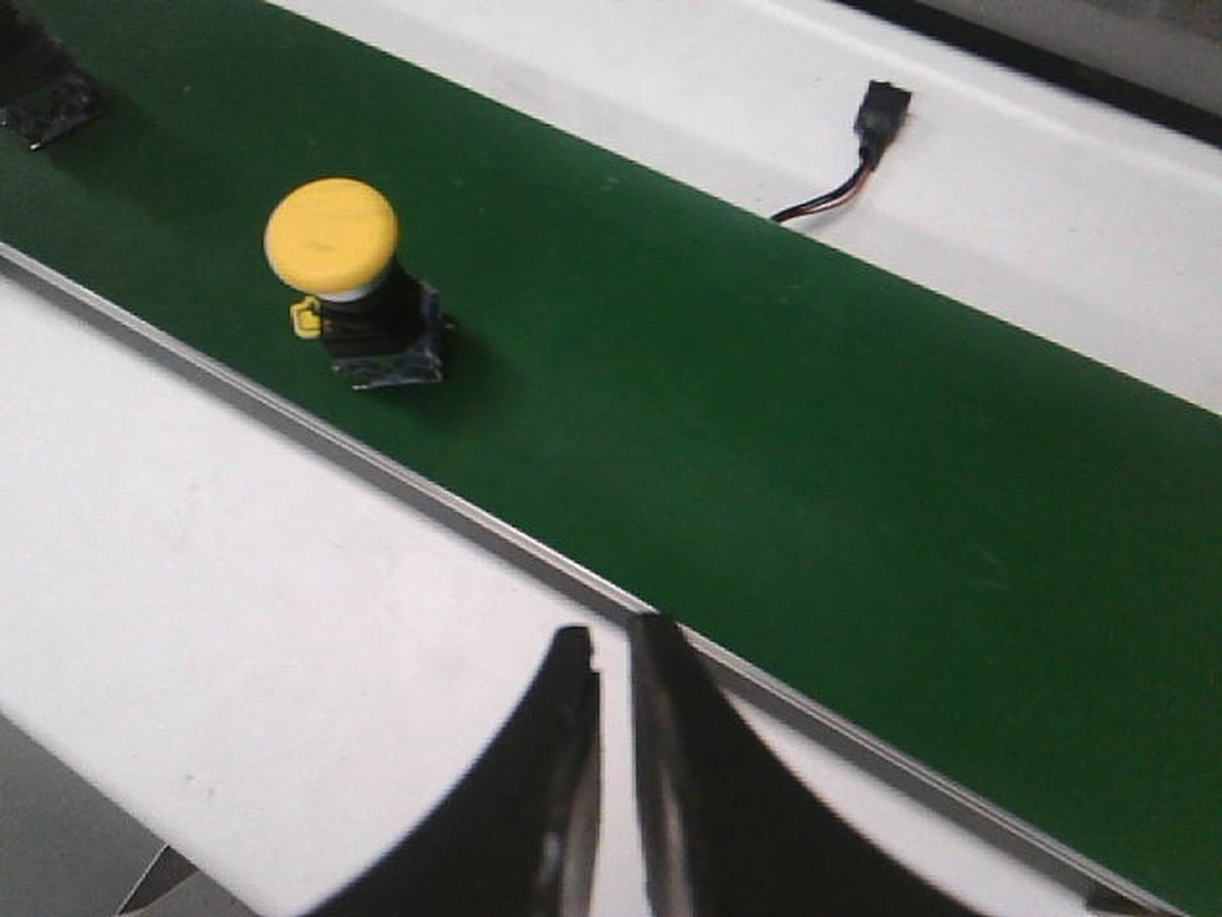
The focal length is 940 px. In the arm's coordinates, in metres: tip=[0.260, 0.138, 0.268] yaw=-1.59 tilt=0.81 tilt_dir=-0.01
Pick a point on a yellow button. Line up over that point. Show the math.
Yellow button: pixel (333, 234)
Where the gripper would land: (638, 812)
Offset right in the picture ≈ -0.080 m
Offset up in the picture ≈ 0.146 m
Picture right, in the arm's axes = (cos(yaw), sin(yaw)) = (cos(-1.59), sin(-1.59)) = (-0.019, -1.000)
Picture up, in the arm's axes = (-sin(yaw), cos(yaw)) = (1.000, -0.019)
Move = offset right × picture right + offset up × picture up = -0.080 × (-0.019, -1.000) + 0.146 × (1.000, -0.019) = (0.148, 0.077) m
Goal = tip + move = (0.260, 0.138) + (0.148, 0.077) = (0.408, 0.215) m
Length of the move = √(0.148² + 0.077²) = 0.167 m
Lined up before the move (within 0.02 m)? 0.167 ≥ 0.02, so no
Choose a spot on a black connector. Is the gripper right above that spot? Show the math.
Black connector: pixel (884, 106)
Where the gripper would land: (638, 812)
Offset right in the picture ≈ 0.121 m
Offset up in the picture ≈ 0.298 m
Picture right, in the arm's axes = (cos(yaw), sin(yaw)) = (cos(-1.59), sin(-1.59)) = (-0.019, -1.000)
Picture up, in the arm's axes = (-sin(yaw), cos(yaw)) = (1.000, -0.019)
Move = offset right × picture right + offset up × picture up = 0.121 × (-0.019, -1.000) + 0.298 × (1.000, -0.019) = (0.296, -0.127) m
Goal = tip + move = (0.260, 0.138) + (0.296, -0.127) = (0.556, 0.011) m
Length of the move = √(0.296² + (-0.127)²) = 0.322 m
Lined up (within 0.02 m)? 0.322 ≥ 0.02, so no
